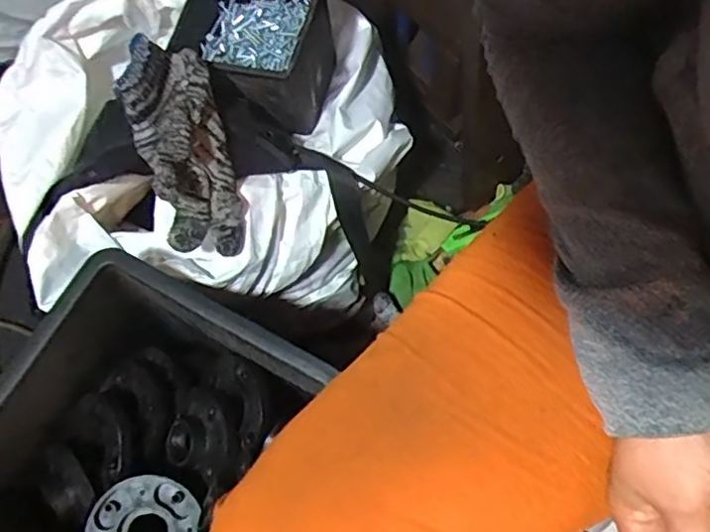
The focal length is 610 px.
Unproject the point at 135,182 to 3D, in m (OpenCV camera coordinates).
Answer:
(-0.228, -0.087, 0.633)

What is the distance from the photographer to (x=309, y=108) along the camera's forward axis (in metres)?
0.644

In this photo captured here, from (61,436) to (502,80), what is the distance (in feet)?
1.612

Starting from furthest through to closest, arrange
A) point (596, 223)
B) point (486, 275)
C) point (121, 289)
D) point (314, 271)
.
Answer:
1. point (314, 271)
2. point (121, 289)
3. point (486, 275)
4. point (596, 223)

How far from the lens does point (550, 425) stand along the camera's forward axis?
346 millimetres

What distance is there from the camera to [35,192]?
612mm

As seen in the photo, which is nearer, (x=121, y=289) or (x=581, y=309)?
(x=581, y=309)

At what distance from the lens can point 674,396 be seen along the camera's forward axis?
0.293 metres

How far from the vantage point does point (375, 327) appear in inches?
31.23

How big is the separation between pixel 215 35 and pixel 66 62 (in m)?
0.154

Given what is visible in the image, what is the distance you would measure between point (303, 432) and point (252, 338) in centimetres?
16.0

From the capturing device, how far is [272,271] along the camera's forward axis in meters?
0.609

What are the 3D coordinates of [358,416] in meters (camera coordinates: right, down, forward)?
(0.002, 0.086, 0.350)

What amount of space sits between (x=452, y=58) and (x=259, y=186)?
349 millimetres

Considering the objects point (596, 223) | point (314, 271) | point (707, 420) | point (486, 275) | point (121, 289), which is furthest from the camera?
point (314, 271)

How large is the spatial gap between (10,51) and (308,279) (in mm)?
637

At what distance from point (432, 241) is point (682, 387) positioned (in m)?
0.509

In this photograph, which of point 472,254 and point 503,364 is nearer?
point 503,364

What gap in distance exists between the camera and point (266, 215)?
1.938 feet

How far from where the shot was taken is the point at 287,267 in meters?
0.617

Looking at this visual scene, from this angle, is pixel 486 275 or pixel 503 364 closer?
pixel 503 364

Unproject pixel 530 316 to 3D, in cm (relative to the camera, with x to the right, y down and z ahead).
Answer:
(10.4, 3.0, 36.1)

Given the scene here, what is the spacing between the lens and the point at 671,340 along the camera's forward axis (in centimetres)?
30.2
